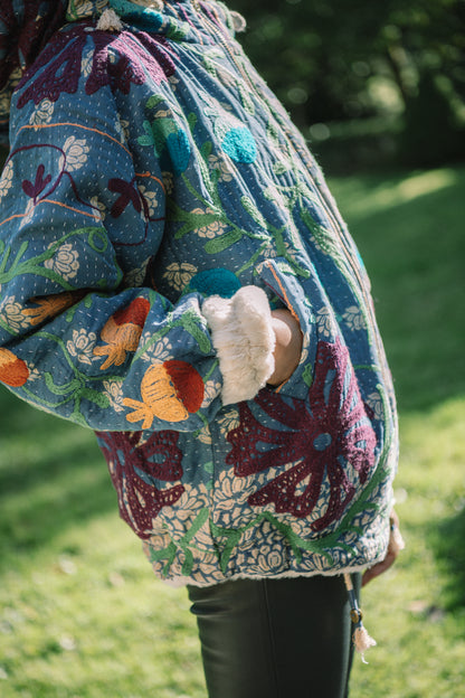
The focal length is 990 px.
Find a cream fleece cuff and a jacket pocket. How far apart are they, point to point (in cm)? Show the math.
Cream fleece cuff: pixel (242, 341), depth ≈ 105.2 cm
Jacket pocket: pixel (301, 312), depth ≈ 113.4 cm
Gap across the image ≈ 7.7 cm
Depth gap = 113.4 − 105.2 = 8.2 cm
Straight-line distance = √(gap across the image² + depth gap²) = √(7.7² + 8.2²) = 11.2 cm
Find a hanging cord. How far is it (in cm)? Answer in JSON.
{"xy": [357, 622], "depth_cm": 127.0}
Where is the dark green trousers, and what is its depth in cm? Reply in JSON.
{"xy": [275, 638], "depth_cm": 122.2}
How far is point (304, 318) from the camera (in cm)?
113.6
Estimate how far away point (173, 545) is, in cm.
122.8
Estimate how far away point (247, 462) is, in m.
1.159
